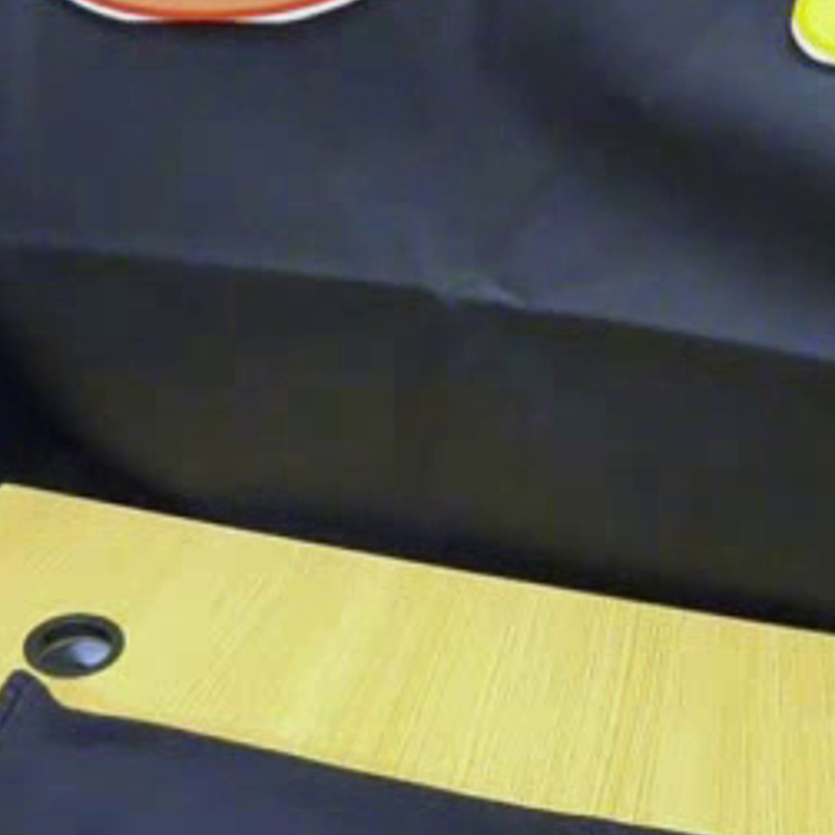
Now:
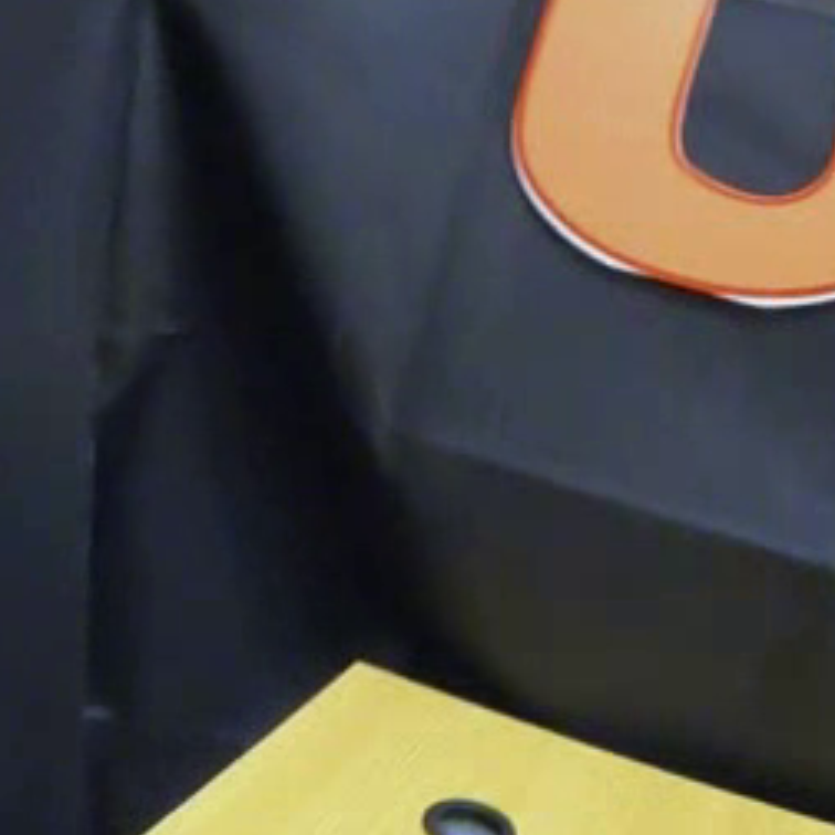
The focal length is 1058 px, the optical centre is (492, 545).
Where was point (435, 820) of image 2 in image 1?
[44, 640]
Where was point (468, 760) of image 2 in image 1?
[95, 569]
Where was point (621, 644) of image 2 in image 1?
[234, 417]
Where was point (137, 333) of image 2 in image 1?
out of view
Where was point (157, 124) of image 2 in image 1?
out of view
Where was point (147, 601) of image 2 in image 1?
out of view
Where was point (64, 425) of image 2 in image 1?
out of view
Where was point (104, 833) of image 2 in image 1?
out of view
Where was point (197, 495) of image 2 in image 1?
out of view
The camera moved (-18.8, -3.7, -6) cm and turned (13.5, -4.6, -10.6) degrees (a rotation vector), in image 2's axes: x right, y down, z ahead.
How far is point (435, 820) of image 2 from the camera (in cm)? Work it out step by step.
In image 1: (44, 640)
Lens distortion: too large to triangulate
Estimated depth ≈ 59.2 cm
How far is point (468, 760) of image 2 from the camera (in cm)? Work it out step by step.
In image 1: (95, 569)
Lens distortion: too large to triangulate
Estimated depth ≈ 67.0 cm
